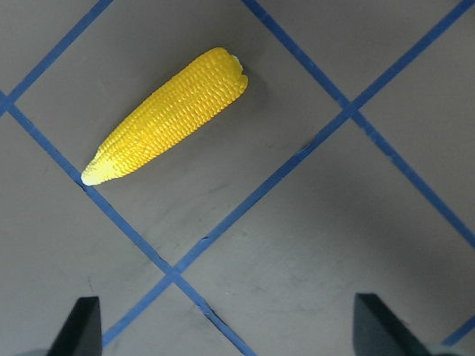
Input: Please estimate the fingertips' distance from the corn @ (211, 82). Give it in mm. Roughly is fine.
Output: 226
